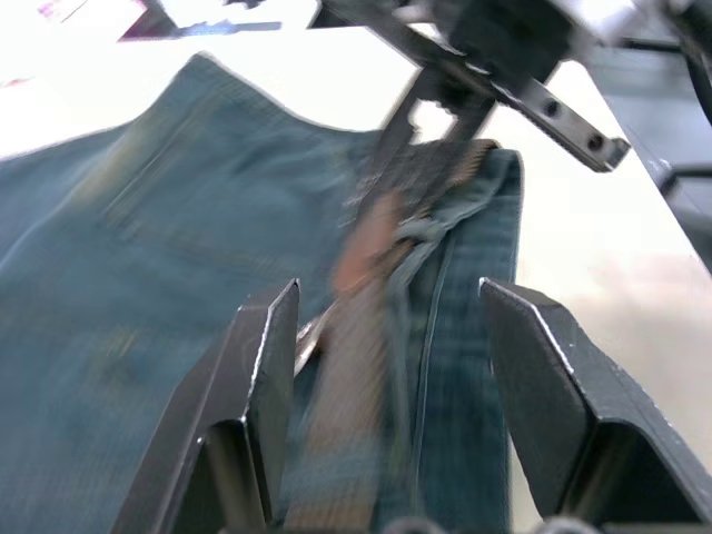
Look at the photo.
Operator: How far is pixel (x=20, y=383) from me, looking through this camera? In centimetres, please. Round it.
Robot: It's 23 centimeters away.
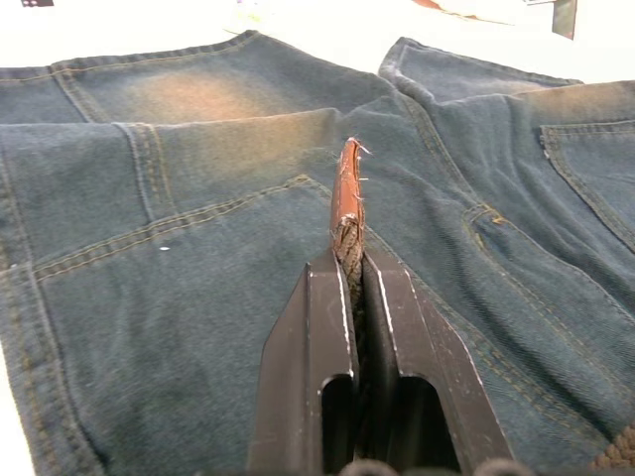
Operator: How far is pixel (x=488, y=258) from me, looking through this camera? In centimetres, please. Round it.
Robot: It's 21 centimeters away.
